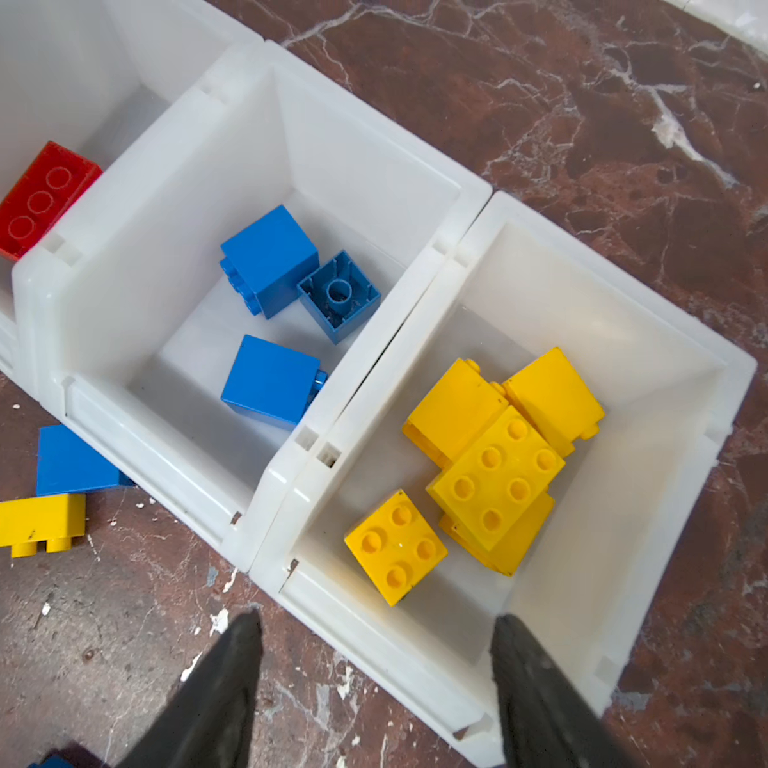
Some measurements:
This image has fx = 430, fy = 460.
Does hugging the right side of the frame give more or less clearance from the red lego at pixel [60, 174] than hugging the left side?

more

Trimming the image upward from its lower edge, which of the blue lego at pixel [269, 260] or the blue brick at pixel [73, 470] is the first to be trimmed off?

the blue brick

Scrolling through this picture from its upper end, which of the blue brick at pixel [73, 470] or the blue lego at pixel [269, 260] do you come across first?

the blue lego

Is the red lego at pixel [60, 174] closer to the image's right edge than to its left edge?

no

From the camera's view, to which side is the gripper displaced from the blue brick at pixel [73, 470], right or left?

right

